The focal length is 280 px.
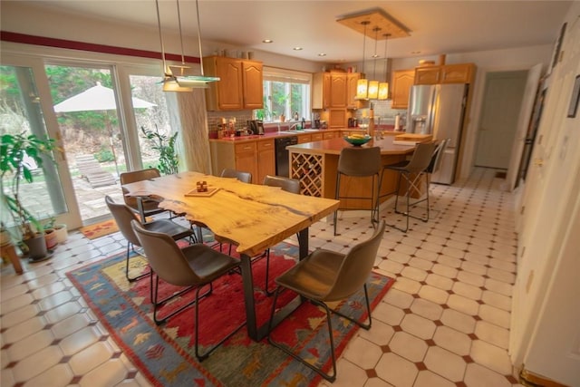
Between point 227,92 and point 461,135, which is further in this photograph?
point 461,135

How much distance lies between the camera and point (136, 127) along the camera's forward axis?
3861mm

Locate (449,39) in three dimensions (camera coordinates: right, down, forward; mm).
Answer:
(2441, -2364, 4320)

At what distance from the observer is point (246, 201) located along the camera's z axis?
2098mm

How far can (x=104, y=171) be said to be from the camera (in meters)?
3.82

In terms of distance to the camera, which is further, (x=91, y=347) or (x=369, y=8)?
(x=369, y=8)

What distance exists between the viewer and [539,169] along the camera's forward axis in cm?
257

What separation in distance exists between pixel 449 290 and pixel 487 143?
568 centimetres

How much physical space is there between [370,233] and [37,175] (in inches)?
151

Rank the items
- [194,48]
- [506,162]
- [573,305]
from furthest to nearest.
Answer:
[506,162]
[194,48]
[573,305]

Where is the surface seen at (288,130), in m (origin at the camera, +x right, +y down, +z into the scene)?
(-0.03, -1.38, 6.19)

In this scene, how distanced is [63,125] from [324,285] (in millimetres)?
3604

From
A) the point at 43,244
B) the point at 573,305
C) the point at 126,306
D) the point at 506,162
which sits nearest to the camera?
the point at 573,305

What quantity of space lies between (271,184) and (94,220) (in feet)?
8.92

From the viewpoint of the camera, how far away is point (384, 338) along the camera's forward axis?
1818 millimetres

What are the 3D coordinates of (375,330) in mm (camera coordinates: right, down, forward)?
(572, 914, 1881)

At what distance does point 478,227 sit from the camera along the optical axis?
3465mm

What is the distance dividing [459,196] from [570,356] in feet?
12.1

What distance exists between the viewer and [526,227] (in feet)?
8.78

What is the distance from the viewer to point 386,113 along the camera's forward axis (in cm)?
665

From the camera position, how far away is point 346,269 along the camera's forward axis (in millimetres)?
1344

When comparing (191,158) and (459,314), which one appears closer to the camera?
(459,314)

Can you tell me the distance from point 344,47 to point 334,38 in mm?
780
